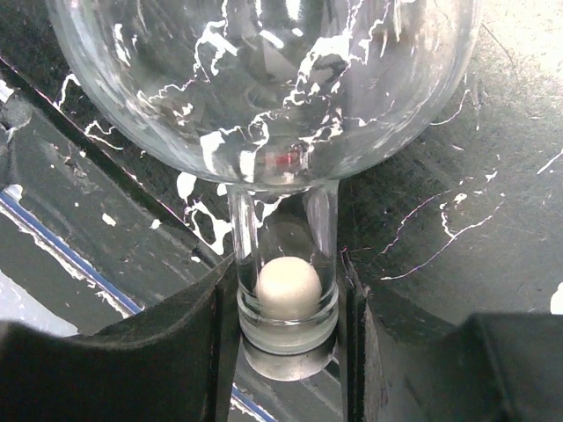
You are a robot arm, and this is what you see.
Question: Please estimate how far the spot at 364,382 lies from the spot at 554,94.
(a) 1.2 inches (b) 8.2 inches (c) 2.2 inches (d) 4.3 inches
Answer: d

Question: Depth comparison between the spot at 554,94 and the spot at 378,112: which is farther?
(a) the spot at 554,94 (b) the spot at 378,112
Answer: a

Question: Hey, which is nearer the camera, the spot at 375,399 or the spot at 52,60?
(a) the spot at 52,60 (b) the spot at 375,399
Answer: b

